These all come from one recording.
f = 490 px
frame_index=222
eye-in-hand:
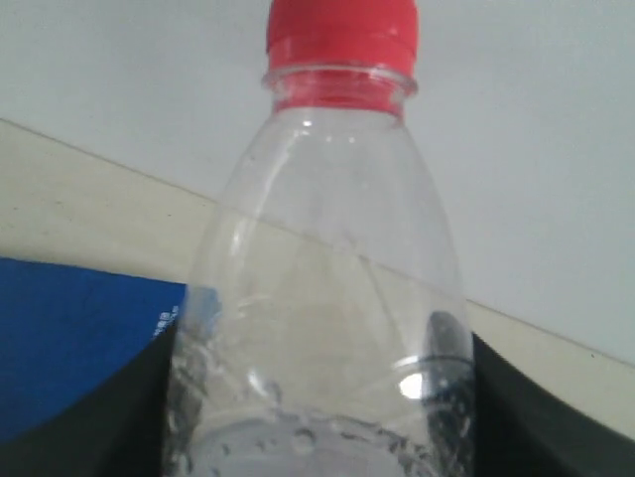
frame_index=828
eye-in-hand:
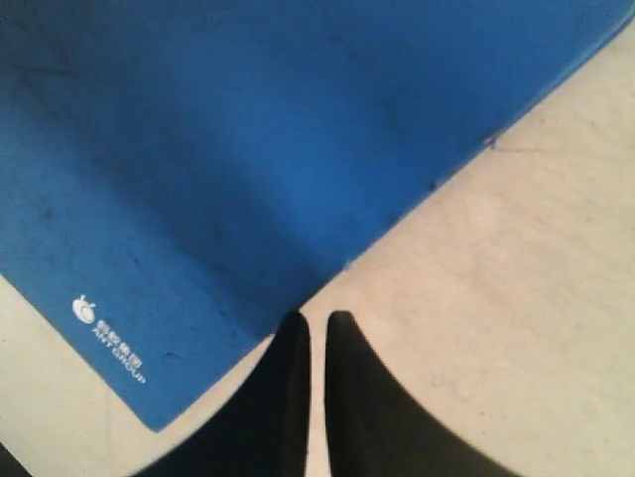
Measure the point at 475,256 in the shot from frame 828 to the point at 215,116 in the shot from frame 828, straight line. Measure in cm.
Somewhere around 6.6 centimeters.
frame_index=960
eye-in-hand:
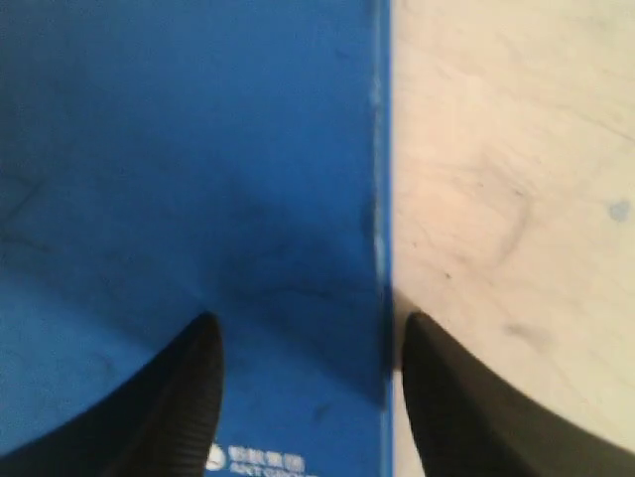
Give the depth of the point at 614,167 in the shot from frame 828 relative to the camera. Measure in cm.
About 9.3 centimeters.
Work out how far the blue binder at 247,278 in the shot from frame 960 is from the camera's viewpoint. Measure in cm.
11.8 centimeters.
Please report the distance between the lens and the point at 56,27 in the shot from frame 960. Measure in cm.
Estimated at 11.5 centimeters.
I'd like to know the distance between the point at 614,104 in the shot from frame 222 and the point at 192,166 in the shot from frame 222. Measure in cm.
I'd say 24.9 centimeters.
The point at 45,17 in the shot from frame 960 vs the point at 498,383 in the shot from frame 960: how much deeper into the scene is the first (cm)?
Close to 3.2 centimeters.
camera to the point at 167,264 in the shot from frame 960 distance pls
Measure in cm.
Roughly 12.1 centimeters.
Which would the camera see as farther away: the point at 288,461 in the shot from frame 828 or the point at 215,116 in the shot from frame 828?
I think the point at 215,116 in the shot from frame 828.
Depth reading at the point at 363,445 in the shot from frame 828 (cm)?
Close to 6.6 centimeters.
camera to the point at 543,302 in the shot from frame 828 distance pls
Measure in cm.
Depth: 10.9 centimeters.
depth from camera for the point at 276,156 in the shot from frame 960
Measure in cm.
Close to 11.0 centimeters.
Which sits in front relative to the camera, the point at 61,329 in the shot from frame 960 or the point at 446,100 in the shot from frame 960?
The point at 446,100 in the shot from frame 960 is closest.
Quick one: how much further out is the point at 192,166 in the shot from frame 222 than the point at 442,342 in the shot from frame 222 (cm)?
Approximately 23.4 centimeters.
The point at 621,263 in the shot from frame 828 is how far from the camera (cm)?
Maybe 9.9 centimeters.
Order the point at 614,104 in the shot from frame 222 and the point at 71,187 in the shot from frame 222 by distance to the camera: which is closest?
The point at 614,104 in the shot from frame 222 sits closer.
